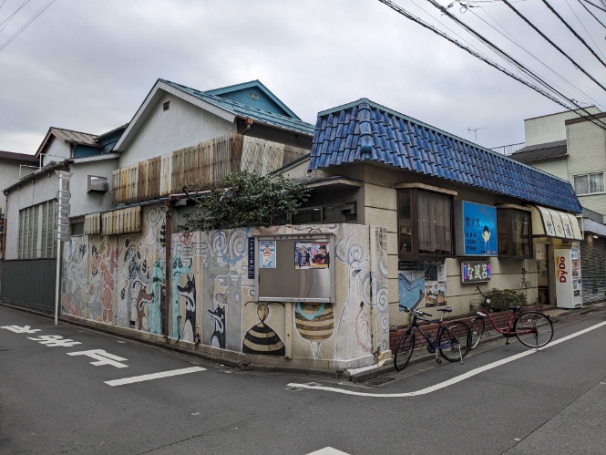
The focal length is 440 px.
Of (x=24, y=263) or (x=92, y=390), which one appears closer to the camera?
(x=92, y=390)

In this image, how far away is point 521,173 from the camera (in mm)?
14047

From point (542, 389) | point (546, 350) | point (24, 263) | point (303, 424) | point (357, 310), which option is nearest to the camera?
point (303, 424)

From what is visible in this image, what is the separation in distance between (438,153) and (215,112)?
6561 millimetres

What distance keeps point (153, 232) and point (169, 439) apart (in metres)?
7.30

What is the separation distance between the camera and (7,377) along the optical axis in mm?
7707

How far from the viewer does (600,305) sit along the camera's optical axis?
1836 cm

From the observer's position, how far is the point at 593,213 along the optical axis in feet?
69.5

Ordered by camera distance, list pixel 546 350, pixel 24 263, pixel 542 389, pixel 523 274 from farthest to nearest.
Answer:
pixel 24 263 → pixel 523 274 → pixel 546 350 → pixel 542 389

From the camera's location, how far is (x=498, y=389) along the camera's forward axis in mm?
6730

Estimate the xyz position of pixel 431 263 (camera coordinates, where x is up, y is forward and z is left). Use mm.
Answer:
(-873, 10641, -3077)

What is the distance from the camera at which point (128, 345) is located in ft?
35.7

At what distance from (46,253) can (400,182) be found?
1537cm

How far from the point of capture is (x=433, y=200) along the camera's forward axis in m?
10.2

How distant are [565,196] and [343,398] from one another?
1462 centimetres

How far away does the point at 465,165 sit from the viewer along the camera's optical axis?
36.2 ft

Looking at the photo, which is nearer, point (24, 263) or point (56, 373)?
point (56, 373)

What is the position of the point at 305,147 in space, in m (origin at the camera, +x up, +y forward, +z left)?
(2.63, 14.59, -0.09)

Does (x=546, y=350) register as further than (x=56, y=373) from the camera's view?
Yes

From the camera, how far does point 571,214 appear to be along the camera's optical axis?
56.5ft

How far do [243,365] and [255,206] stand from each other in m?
3.09

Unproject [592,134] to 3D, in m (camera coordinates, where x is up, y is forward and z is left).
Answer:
(5.08, 24.30, -15.85)

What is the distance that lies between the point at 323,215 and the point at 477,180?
4425mm
